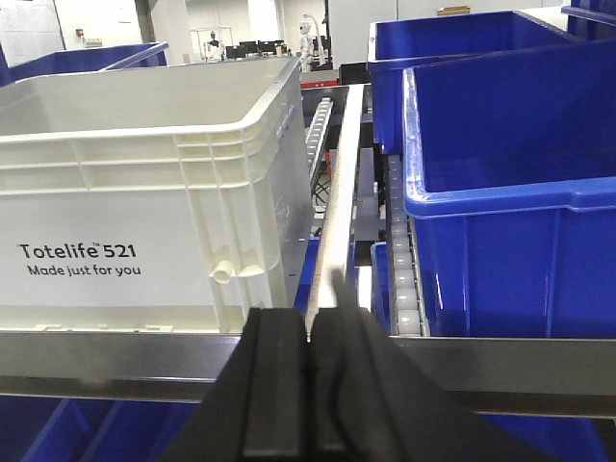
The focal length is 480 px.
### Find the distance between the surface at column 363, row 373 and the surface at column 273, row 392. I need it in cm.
1.6 cm

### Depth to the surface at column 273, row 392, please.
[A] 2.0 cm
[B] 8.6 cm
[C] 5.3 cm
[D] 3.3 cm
B

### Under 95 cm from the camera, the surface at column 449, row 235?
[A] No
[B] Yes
B

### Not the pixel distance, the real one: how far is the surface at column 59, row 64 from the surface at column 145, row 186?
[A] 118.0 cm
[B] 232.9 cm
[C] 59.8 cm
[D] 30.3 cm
A

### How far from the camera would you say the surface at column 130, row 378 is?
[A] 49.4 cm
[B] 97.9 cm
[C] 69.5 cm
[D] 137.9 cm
A

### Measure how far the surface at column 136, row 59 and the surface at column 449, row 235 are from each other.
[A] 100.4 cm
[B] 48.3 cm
A

